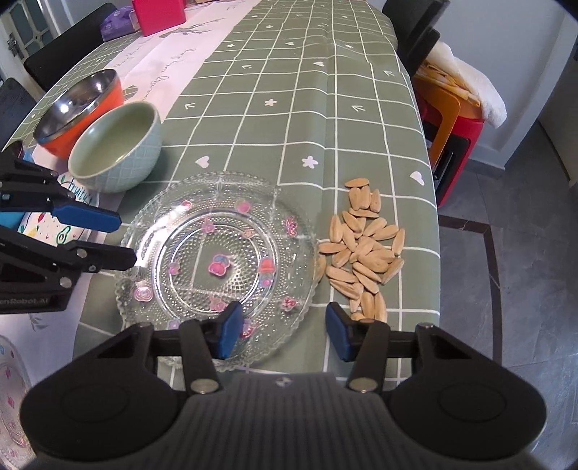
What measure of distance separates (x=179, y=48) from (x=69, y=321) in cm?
48.3

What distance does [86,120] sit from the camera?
0.672 ft

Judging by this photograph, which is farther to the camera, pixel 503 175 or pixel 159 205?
pixel 503 175

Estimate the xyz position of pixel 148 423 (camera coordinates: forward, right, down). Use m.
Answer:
(0.042, -0.028, 0.037)

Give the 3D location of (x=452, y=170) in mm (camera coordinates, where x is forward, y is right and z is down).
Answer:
(802, 594, -258)

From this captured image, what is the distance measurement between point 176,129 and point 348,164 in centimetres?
18.9

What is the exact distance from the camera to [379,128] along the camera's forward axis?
9.90 inches

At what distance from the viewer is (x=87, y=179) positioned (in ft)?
0.576

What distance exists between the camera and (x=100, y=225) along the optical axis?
174mm

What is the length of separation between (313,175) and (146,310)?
0.173 m

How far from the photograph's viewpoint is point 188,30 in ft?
1.447

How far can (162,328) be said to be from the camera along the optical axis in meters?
0.173

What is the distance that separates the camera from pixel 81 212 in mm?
153

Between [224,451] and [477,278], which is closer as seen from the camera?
[224,451]

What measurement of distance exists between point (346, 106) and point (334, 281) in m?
0.203

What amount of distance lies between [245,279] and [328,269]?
0.193 ft

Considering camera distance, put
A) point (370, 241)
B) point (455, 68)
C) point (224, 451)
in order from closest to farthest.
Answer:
point (224, 451) → point (370, 241) → point (455, 68)

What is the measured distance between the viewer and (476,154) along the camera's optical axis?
108.0 centimetres

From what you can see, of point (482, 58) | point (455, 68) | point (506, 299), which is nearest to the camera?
point (455, 68)

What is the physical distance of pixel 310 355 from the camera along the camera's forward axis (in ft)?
0.533

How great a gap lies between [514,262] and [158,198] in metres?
1.400

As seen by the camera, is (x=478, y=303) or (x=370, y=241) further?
(x=478, y=303)

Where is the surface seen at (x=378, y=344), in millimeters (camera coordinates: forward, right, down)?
(75, 28, 30)
